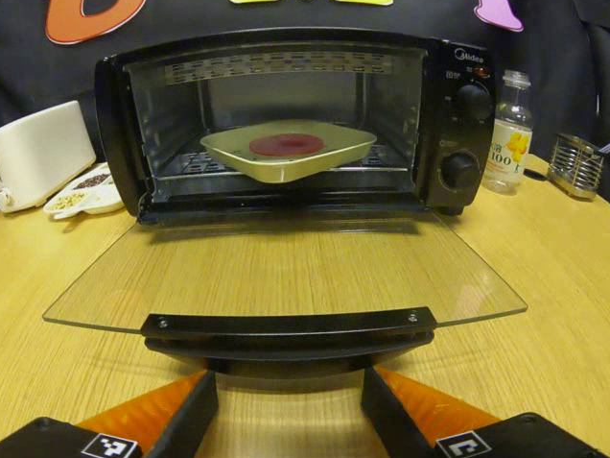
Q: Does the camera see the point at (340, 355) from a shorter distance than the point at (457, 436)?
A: No.
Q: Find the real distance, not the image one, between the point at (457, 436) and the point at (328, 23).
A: 67.1cm.
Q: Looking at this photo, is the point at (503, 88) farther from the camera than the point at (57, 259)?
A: Yes.
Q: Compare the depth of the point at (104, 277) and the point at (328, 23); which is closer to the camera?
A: The point at (104, 277).
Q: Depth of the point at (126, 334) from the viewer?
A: 17.2cm.
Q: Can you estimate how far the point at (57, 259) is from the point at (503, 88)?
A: 56.8cm.
